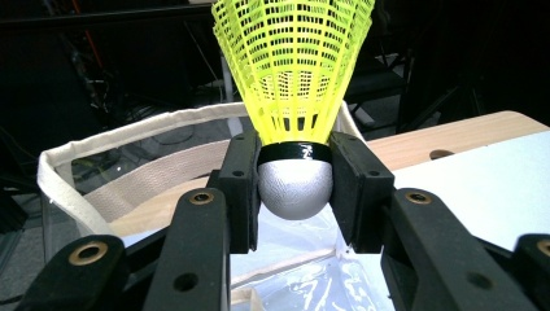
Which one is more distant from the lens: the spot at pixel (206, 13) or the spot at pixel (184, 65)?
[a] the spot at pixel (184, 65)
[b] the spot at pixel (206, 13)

a

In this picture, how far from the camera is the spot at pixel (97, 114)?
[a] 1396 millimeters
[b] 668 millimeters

a

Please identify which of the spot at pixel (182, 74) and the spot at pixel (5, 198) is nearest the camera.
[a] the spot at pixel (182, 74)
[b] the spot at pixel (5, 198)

b

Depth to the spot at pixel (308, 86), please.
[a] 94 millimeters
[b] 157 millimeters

a

